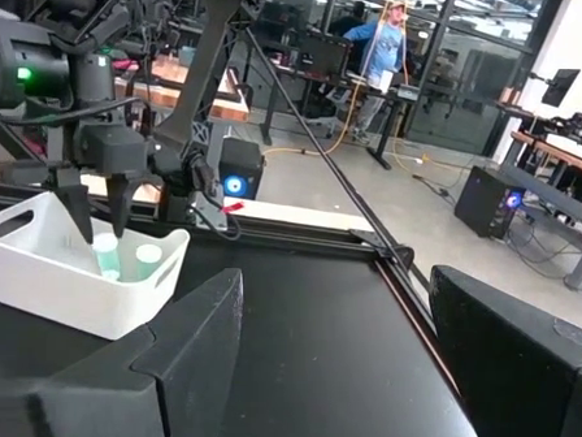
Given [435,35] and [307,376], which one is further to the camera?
[435,35]

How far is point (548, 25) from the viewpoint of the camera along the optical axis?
4.47 metres

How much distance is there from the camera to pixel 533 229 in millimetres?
3790

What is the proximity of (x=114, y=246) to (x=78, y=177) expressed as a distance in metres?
0.09

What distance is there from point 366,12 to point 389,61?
20.39 inches

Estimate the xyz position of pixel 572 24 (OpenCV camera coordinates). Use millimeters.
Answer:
(2899, -2000, 4209)

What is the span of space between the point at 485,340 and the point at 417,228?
3.58m

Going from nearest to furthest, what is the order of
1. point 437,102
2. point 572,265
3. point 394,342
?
1. point 394,342
2. point 572,265
3. point 437,102

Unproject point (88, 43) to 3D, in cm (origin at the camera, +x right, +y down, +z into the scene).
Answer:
(-19.3, -16.7, 40.7)

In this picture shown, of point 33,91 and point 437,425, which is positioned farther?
point 437,425

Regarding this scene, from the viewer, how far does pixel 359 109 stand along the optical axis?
4.39 m

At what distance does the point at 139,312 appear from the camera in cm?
46.6

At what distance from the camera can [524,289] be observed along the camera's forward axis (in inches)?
114.92

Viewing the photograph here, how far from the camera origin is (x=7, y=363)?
0.41m

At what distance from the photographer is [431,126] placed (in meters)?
4.77

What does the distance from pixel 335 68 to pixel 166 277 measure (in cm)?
373.2

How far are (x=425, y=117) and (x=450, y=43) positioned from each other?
804 millimetres

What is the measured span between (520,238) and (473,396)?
421.8 centimetres

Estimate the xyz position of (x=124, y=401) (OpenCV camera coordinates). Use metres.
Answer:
(-0.020, 0.022, 0.050)

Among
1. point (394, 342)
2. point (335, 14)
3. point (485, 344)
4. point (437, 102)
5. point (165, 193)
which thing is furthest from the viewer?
point (437, 102)

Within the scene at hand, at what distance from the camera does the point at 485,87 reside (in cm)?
465.6

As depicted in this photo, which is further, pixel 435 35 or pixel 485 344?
pixel 435 35

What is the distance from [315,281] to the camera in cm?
68.1
